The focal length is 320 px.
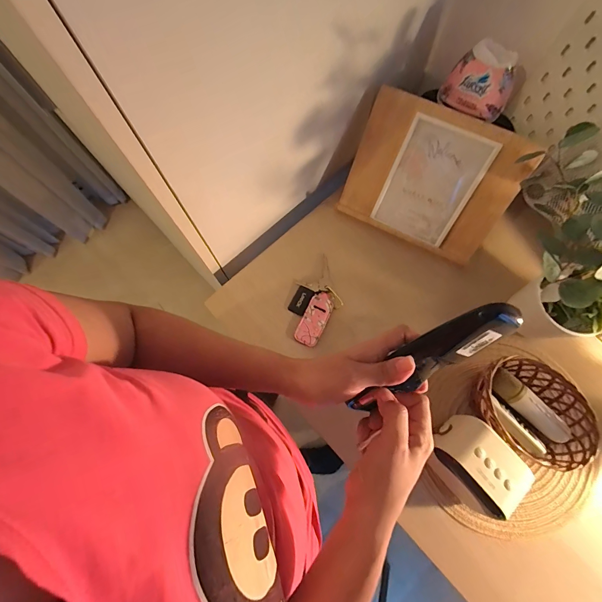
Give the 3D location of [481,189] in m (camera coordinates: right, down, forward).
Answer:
(0.280, -0.173, 0.499)

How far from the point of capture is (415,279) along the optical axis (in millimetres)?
584

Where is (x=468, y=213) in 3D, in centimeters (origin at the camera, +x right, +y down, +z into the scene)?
(27.4, -14.3, 52.6)

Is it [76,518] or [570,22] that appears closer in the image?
[76,518]

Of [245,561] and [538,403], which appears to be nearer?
[245,561]

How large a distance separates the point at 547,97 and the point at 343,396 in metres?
0.546

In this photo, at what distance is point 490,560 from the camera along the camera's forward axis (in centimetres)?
48.8

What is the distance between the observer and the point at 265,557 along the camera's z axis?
0.219 metres

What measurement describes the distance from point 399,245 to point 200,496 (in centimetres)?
49.4

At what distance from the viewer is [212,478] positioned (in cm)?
20.7

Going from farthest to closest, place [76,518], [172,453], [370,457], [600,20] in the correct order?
[600,20], [370,457], [172,453], [76,518]

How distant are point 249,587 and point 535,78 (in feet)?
2.255

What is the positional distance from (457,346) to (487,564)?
463mm

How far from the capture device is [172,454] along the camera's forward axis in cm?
19.7

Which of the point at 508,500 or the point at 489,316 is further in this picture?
the point at 508,500

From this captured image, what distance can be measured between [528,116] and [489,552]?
68.5 centimetres

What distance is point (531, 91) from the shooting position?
0.492 meters

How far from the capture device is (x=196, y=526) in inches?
7.37

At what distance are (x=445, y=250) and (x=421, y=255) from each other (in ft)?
0.136

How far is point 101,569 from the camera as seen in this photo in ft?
0.494

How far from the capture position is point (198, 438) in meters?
0.215

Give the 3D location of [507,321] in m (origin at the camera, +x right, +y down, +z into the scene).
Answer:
(0.143, 0.014, 0.223)

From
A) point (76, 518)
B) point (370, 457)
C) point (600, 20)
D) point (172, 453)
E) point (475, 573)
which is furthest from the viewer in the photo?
point (475, 573)
